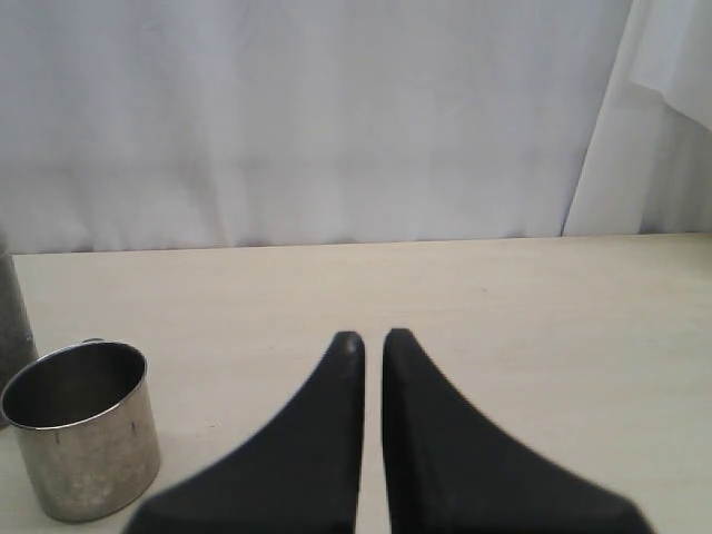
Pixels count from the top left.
**Question:** For the spot at pixel (156, 55) and the spot at pixel (128, 500), which is farther from the camera? Reply in plain English.
**Answer:** Given the spot at pixel (156, 55) and the spot at pixel (128, 500), the farther one from the lens is the spot at pixel (156, 55).

**Question:** From this vantage point, how far off is the spot at pixel (652, 359)? Reply in plain English.
**Answer:** The spot at pixel (652, 359) lies at roughly 48.7 cm from the camera.

**Question:** What distance is the spot at pixel (520, 116) from the camera at? Reply in plain English.
**Answer:** Along the camera's viewing axis, the spot at pixel (520, 116) is 65.8 cm out.

**Question:** camera distance: the spot at pixel (168, 30) less than the spot at pixel (228, 414)?
**Answer:** no

**Question:** please estimate depth for the spot at pixel (335, 270)
Reply in plain English.
**Answer:** The spot at pixel (335, 270) sits 65.2 cm from the camera.

